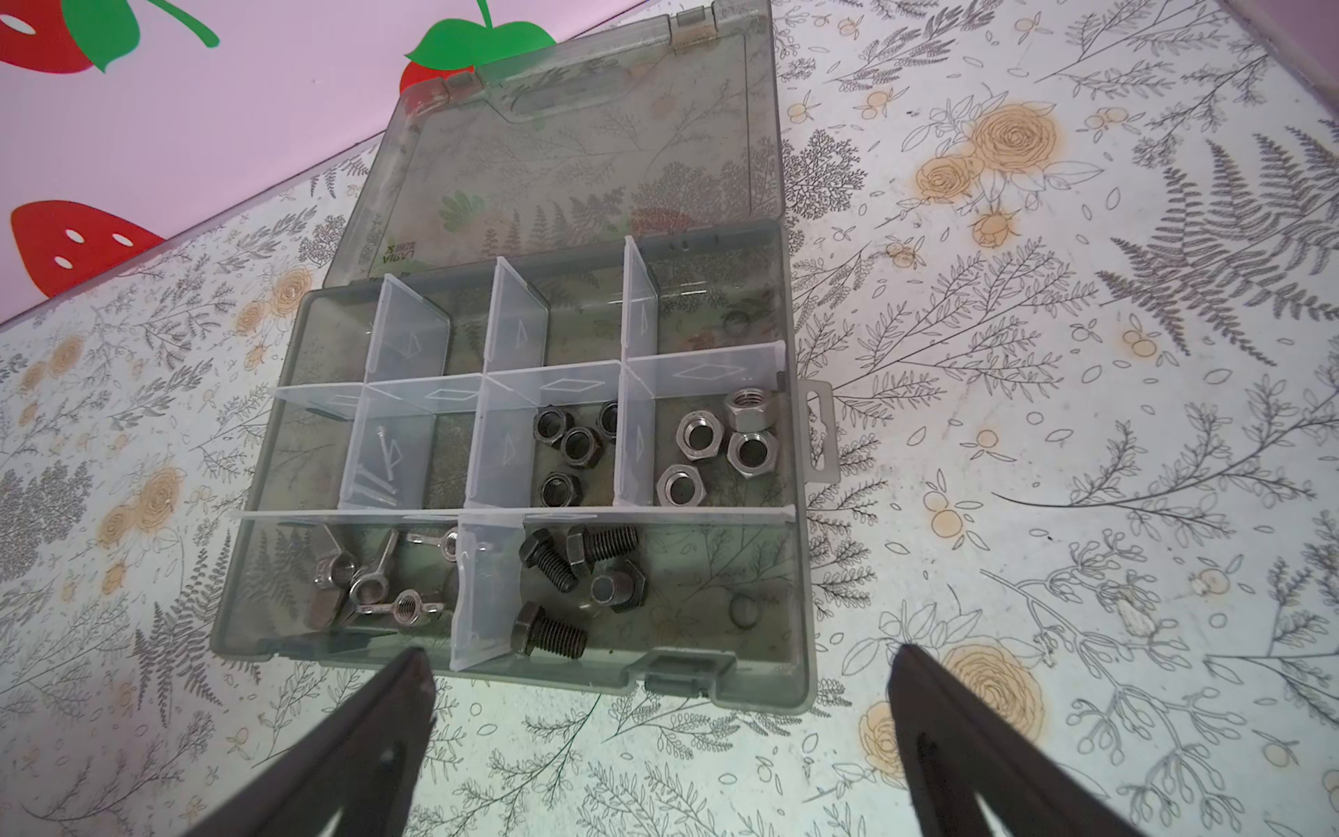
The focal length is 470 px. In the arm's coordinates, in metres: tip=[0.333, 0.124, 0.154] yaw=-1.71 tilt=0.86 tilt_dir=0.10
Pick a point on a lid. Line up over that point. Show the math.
Lid: at (602, 137)
Going straight down, the gripper lands at: (742, 636)
Offset right in the picture ≈ -0.083 m
Offset up in the picture ≈ 0.305 m
Picture right, in the arm's axes = (cos(yaw), sin(yaw)) = (cos(-1.71), sin(-1.71)) = (-0.139, -0.990)
Picture up, in the arm's axes = (-sin(yaw), cos(yaw)) = (0.990, -0.139)
Move = offset right × picture right + offset up × picture up = -0.083 × (-0.139, -0.990) + 0.305 × (0.990, -0.139) = (0.313, 0.040) m
Goal = tip + move = (0.333, 0.124) + (0.313, 0.040) = (0.646, 0.164) m
Distance to move = √(0.313² + 0.040²) = 0.316 m
Lined up before the move (within 0.02 m)? 0.316 ≥ 0.02, so no
